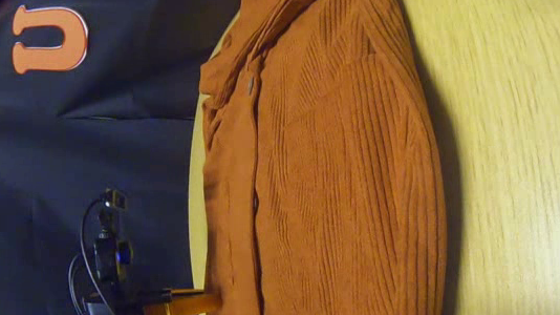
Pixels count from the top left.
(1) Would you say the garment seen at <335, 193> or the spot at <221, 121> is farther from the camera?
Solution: spot at <221, 121>
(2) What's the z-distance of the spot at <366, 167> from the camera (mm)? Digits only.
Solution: 146
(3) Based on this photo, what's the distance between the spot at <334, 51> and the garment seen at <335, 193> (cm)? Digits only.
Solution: 9.7
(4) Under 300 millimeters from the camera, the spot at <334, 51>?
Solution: Yep.
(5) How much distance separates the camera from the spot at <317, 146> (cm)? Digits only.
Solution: 19.8
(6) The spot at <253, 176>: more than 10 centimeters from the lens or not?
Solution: Yep.
